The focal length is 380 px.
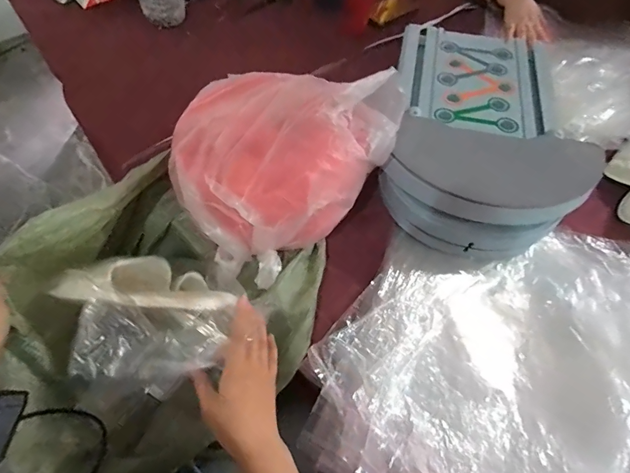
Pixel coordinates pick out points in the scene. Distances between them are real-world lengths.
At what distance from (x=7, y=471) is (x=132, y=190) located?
0.353m

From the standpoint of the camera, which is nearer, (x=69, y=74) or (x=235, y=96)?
(x=235, y=96)

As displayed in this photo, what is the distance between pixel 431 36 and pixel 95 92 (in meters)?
0.713

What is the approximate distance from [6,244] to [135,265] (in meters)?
0.138

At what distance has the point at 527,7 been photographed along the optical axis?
87.2 centimetres

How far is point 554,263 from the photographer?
56.6 centimetres

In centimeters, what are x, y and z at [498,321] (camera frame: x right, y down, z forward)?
(24.9, 11.5, 51.7)

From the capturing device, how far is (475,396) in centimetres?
44.9

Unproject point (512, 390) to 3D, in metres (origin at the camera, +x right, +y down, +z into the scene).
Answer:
(0.237, 0.185, 0.459)

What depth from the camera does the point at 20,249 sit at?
0.438 m

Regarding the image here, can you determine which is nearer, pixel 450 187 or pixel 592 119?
pixel 450 187

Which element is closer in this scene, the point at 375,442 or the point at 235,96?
the point at 375,442

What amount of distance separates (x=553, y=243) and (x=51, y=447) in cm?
74.1

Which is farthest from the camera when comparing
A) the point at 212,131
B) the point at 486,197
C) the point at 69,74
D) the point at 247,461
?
the point at 69,74

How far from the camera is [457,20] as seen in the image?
0.910 meters

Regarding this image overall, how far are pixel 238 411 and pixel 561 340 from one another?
1.356 feet

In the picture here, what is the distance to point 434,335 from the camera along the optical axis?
1.569ft

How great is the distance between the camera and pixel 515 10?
89.1 cm

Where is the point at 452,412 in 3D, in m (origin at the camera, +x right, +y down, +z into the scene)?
(0.159, 0.203, 0.439)

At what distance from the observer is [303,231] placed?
0.508m

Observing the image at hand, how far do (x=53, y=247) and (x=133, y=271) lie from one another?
0.328 ft

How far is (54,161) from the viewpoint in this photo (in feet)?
4.439

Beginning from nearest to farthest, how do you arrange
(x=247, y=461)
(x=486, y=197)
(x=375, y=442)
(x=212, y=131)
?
1. (x=247, y=461)
2. (x=375, y=442)
3. (x=212, y=131)
4. (x=486, y=197)
